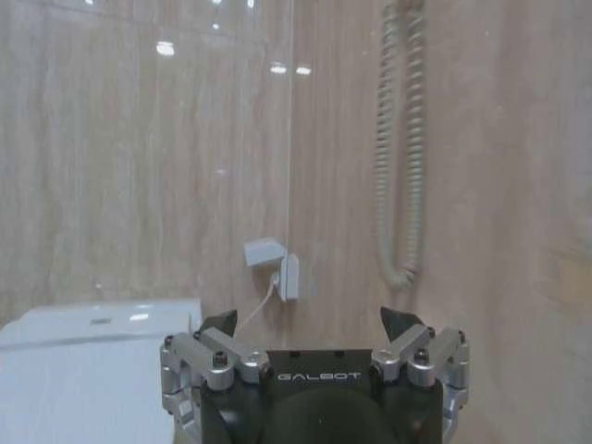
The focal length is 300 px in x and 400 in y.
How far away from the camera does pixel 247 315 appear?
2.831 ft

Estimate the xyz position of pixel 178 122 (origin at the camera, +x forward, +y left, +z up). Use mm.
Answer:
(843, 345, 223)

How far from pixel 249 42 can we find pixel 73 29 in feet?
1.527

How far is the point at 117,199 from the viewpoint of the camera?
0.802 metres

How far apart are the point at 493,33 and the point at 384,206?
21.3 cm

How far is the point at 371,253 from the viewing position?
0.486m

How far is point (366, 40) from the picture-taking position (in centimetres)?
50.4

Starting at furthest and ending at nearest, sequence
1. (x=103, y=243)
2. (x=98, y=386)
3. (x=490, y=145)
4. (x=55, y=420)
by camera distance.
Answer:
(x=103, y=243)
(x=98, y=386)
(x=55, y=420)
(x=490, y=145)

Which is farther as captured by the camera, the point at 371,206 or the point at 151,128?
the point at 151,128

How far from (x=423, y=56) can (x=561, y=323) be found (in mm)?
257

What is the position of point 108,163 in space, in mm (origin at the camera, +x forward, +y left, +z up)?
(801, 520, 131)

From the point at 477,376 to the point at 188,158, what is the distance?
78.6 centimetres

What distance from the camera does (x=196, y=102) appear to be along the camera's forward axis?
855 millimetres

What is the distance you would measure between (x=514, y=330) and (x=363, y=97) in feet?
1.173

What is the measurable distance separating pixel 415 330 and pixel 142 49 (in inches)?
37.00

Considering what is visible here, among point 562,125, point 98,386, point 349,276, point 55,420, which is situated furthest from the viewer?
point 349,276

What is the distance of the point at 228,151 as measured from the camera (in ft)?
2.853

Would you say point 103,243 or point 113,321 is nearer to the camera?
point 113,321

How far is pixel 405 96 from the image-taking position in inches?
15.58

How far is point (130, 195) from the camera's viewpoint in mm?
809

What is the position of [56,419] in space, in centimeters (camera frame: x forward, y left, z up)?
(37.5, 31.1, -18.3)

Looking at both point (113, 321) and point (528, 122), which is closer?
point (528, 122)

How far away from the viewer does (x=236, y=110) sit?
0.878 m
